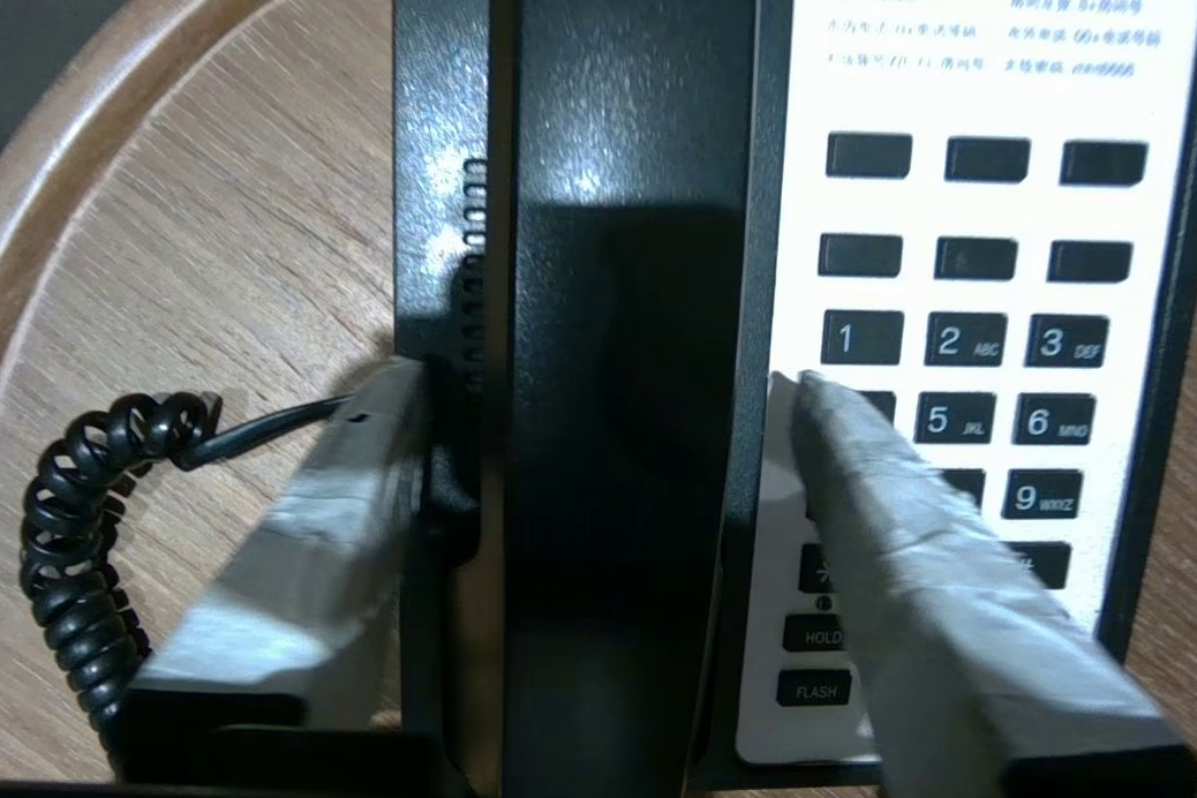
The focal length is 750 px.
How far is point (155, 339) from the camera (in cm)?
18.1
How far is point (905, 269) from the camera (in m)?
0.14
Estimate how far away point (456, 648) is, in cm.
11.0
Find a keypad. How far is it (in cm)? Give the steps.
Position in the image: (1043, 491)
Opposite edges: (1006, 494), (1079, 494)
Apparent span = 1079 - 1006 = 73 px
Physical span ≈ 1.5 cm
Depth = focal length × physical span / apparent span = 750 × 1.5 / 73 = 15.4 cm
